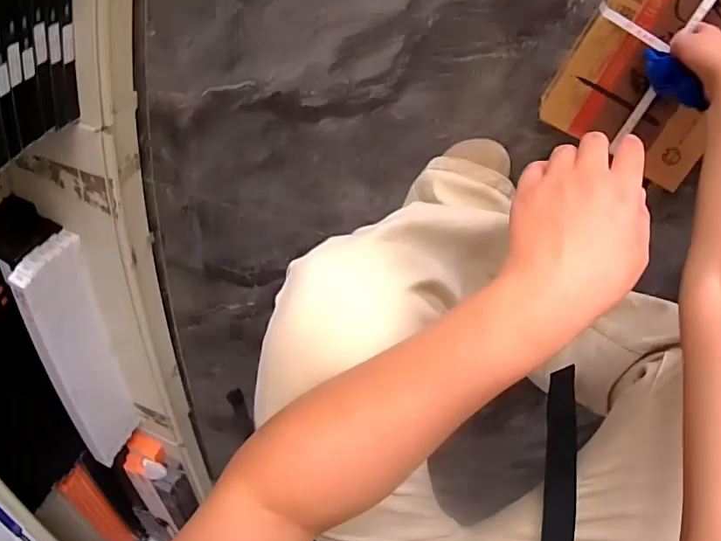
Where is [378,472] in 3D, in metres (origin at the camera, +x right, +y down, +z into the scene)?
(0.007, 0.115, 0.289)

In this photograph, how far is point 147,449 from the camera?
1331 mm

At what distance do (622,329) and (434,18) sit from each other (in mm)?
440

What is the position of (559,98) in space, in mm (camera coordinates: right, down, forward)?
(232, -202, 577)

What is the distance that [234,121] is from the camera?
31.35 inches

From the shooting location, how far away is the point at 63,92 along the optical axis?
690mm

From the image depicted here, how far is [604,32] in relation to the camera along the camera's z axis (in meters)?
0.503

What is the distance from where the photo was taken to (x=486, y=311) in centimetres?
27.2

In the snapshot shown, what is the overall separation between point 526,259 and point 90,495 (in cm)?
154.6

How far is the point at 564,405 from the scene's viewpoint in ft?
1.749

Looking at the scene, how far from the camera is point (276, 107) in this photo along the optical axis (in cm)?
76.2

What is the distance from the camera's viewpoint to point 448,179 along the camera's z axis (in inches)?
26.86

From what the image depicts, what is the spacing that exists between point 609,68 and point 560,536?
1.634 feet

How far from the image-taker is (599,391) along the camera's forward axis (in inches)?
21.37

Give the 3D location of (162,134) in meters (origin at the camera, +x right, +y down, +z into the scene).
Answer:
(-0.353, -0.224, 0.872)
